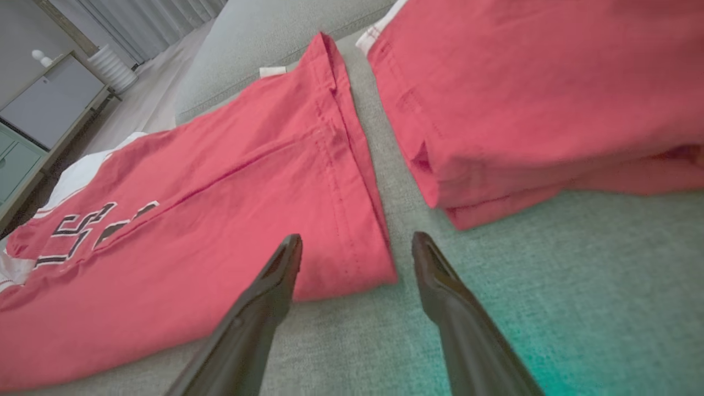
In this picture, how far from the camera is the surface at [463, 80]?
approx. 4.7in
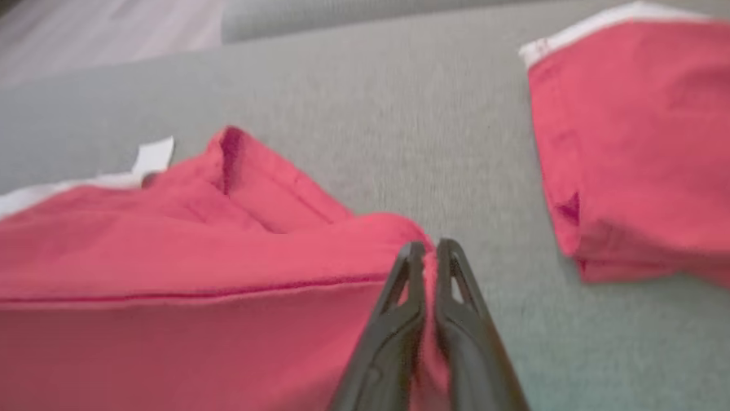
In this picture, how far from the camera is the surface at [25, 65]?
approx. 61.2in
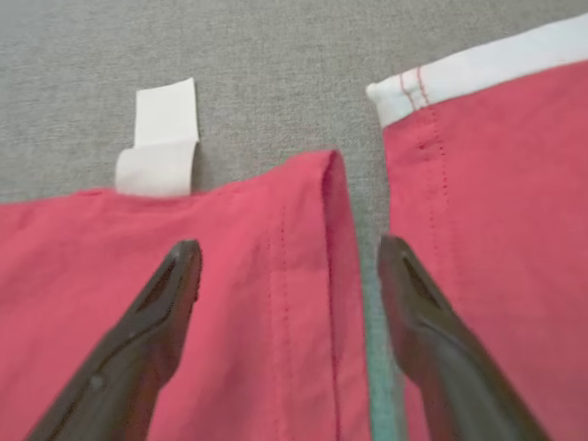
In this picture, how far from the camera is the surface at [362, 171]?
approx. 5.9in
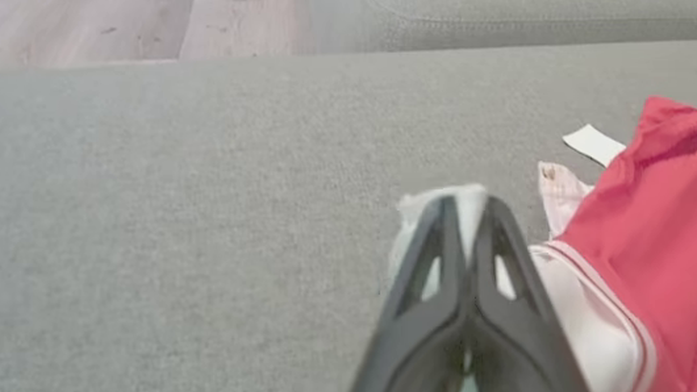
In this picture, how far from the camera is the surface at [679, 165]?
approx. 9.4in
